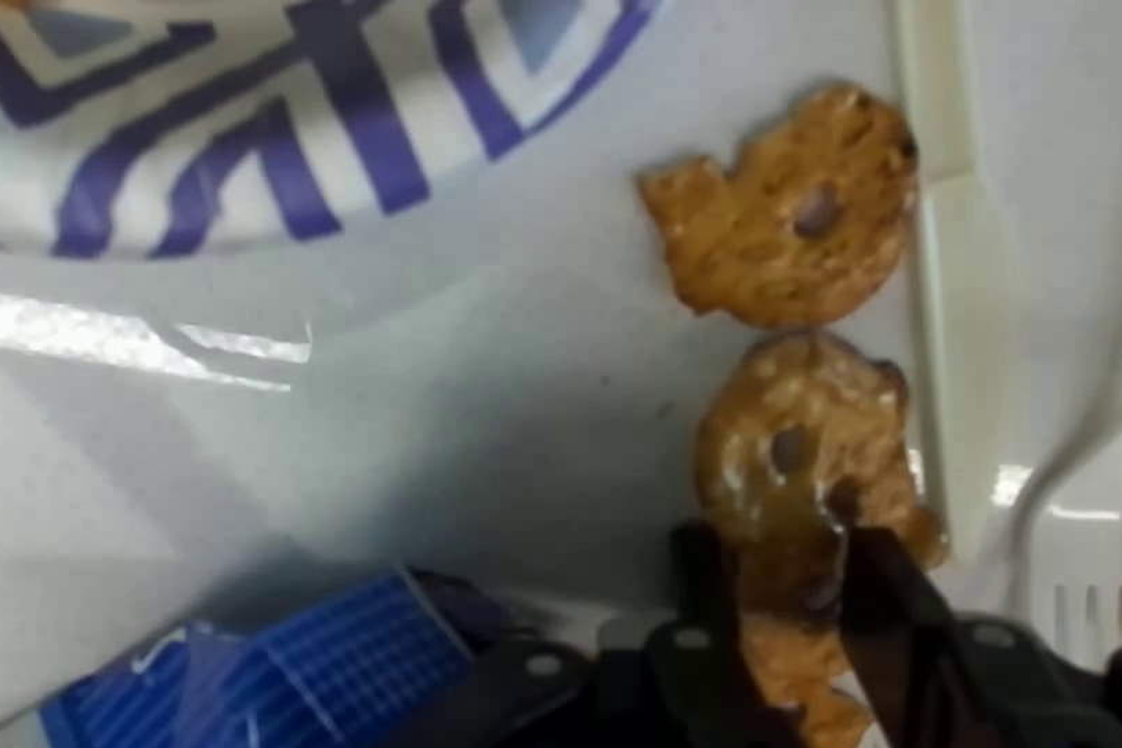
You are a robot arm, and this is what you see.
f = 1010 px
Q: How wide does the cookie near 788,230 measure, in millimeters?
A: 41 mm
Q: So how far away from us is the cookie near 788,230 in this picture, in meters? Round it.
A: 0.16 m
